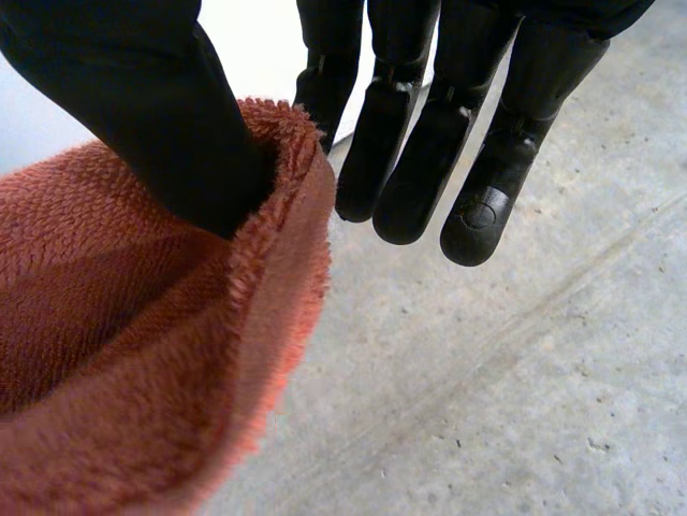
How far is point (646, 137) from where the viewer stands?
2.553 ft

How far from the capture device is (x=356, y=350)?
69.8 cm

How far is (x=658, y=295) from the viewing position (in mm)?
622

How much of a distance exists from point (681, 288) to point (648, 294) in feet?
0.143

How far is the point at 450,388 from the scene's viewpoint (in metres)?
0.627

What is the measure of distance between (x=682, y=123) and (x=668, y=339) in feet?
1.451

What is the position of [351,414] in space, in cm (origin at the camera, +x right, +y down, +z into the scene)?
(1.8, 24.3, 64.3)

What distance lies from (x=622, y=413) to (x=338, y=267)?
0.485m

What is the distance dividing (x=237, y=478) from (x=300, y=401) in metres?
0.144

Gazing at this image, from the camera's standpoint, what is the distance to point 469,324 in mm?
673

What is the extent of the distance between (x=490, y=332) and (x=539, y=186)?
308mm

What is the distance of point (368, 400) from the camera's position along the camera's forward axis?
0.648 meters

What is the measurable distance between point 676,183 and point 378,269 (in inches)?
20.78

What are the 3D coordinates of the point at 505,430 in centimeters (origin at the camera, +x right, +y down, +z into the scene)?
(22.7, 24.2, 57.8)

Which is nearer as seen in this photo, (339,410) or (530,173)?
(339,410)

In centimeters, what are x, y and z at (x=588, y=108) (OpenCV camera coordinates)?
(50.7, -29.8, 85.3)

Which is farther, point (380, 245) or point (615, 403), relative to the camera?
point (380, 245)

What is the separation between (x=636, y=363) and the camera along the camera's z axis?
0.580 metres

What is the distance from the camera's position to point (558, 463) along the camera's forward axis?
54.1 centimetres

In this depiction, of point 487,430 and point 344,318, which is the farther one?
point 344,318

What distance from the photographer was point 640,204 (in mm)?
709
